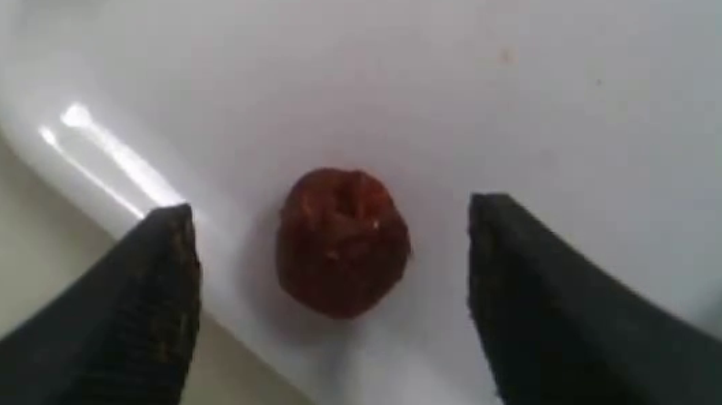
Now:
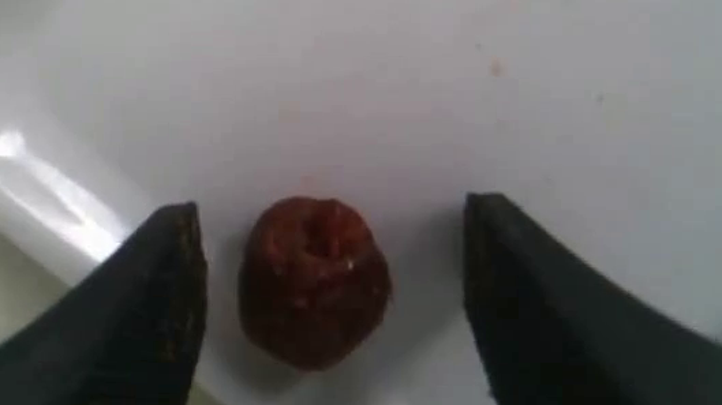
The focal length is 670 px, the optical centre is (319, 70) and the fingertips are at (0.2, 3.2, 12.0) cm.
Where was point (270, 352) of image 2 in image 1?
[303, 301]
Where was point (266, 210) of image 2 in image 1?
[300, 178]
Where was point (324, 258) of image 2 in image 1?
[352, 218]
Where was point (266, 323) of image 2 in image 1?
[301, 274]
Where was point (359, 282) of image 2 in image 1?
[383, 240]
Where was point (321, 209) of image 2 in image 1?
[348, 178]
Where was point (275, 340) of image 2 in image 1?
[307, 289]
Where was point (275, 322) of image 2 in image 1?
[308, 272]
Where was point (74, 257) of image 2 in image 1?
[128, 219]
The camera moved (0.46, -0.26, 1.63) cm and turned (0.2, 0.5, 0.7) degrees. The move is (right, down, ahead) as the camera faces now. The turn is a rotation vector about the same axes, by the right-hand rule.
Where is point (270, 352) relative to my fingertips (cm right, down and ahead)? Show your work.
In image 1: (303, 301)
Lens distortion: small
Corrected for the turn = (303, 301) rotated by (-0.2, -0.5, -0.7) degrees = (300, 304)
Parallax in y = 304 - 352 = -48 px
Pixels from centre = 304 - 70 = 234 px
Depth = (focal length * move down - pixels from centre * move ahead) / parallax = (670 * (-0.26) - 234 * 1.63) / (-48) = (-174.2 - 381.42) / (-48) = -555.62 / (-48) = 11.6 cm
Right of the camera = (x - centre x) * depth / focal length = (270 - 319) * 11.6 / 670 = -0.8 cm
Down from the camera = (y - centre y) * depth / focal length = (352 - 70) * 11.6 / 670 = 4.9 cm
From the fingertips = (right, down, depth) - fingertips = (-0.8, 4.9, 11.6) - (0.2, 3.2, 12.0) = (-1.0, 1.7, -0.4) cm
Between the fingers? maybe
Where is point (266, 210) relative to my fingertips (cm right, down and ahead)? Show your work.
In image 1: (300, 178)
Lens distortion: small
Corrected for the turn = (300, 178) rotated by (-0.2, -0.5, -0.7) degrees = (295, 181)
Parallax in x = 295 - 266 = 29 px
Pixels from centre = 295 - 319 = -24 px
Depth = (focal length * move right - pixels from centre * move ahead) / parallax = (670 * 0.46 - (-24) * 1.63) / 29 = (308.2 - (-39.12)) / 29 = 347.32 / 29 = 12.0 cm
Right of the camera = (x - centre x) * depth / focal length = (266 - 319) * 12.0 / 670 = -0.9 cm
Down from the camera = (y - centre y) * depth / focal length = (210 - 70) * 12.0 / 670 = 2.5 cm
From the fingertips = (right, down, depth) - fingertips = (-0.9, 2.5, 12.0) - (0.2, 3.2, 12.0) = (-1.1, -0.7, 0.0) cm
Between the fingers? yes
